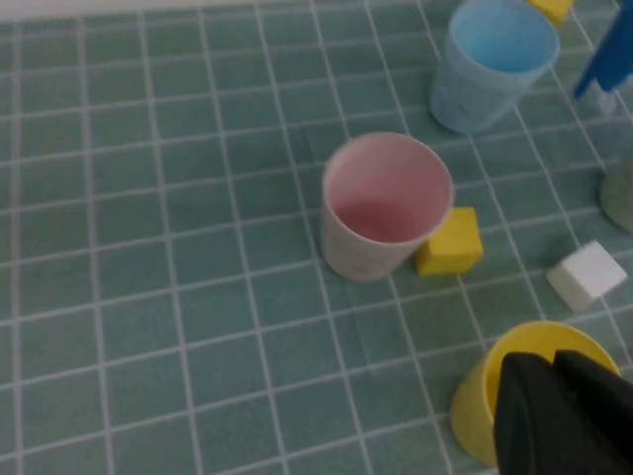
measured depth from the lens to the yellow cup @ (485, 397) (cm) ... 31.3
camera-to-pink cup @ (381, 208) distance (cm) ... 41.5
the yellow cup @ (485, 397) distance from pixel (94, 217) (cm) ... 28.5
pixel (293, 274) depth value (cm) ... 41.8
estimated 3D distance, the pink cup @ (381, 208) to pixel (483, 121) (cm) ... 13.1
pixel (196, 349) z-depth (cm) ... 38.5
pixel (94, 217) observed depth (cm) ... 42.4
